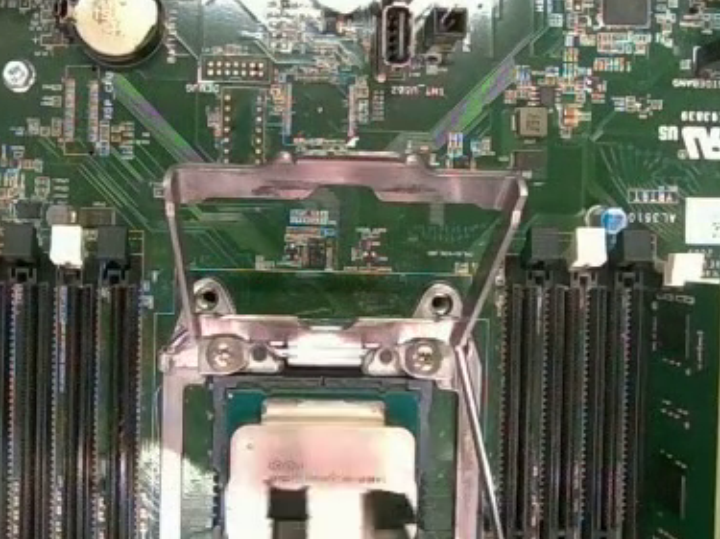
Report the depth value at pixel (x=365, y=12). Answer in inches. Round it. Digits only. 7
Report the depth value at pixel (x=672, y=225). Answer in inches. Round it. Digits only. 8
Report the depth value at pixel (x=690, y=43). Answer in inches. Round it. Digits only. 8
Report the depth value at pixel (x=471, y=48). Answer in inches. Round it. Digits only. 7
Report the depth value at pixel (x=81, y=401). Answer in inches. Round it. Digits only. 7
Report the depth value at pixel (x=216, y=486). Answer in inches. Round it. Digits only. 7
